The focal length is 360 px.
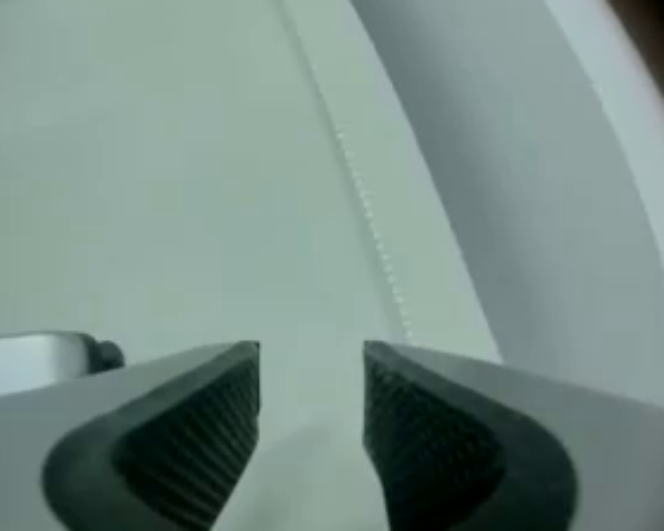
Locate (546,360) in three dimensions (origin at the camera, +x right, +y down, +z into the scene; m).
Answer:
(0.169, 0.081, 0.275)

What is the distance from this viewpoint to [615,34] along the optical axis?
0.16m

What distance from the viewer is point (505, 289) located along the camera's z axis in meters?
0.29

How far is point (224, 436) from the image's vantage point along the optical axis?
0.10m

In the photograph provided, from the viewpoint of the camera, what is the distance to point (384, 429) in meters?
0.11

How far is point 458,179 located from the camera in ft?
0.98

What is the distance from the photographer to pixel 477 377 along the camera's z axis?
88mm

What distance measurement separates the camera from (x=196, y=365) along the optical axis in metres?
0.09

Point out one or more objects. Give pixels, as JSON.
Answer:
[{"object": "bead chain", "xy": [343, 141]}]

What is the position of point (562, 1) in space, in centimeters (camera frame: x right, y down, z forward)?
(14.8, -15.1, 16.3)

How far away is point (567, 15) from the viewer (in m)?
0.16
